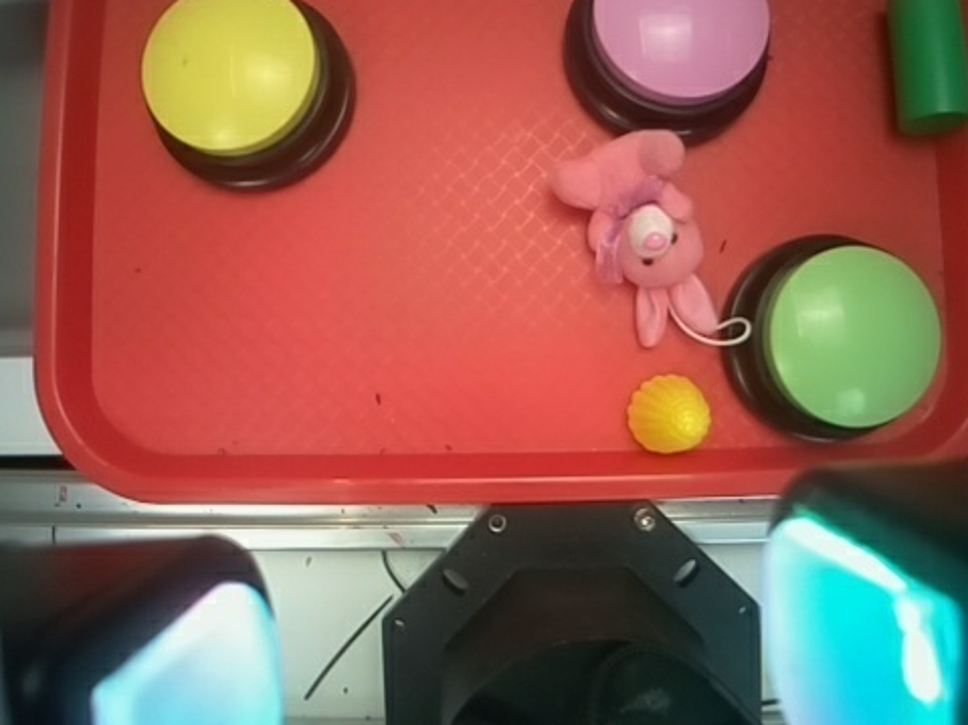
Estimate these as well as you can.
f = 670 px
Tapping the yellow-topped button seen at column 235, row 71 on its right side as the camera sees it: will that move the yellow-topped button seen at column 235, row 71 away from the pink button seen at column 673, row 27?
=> yes
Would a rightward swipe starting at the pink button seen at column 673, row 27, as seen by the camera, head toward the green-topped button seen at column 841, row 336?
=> yes
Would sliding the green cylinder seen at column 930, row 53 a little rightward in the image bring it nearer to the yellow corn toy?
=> no
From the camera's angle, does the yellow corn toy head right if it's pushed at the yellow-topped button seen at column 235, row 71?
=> no
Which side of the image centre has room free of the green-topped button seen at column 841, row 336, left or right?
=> left
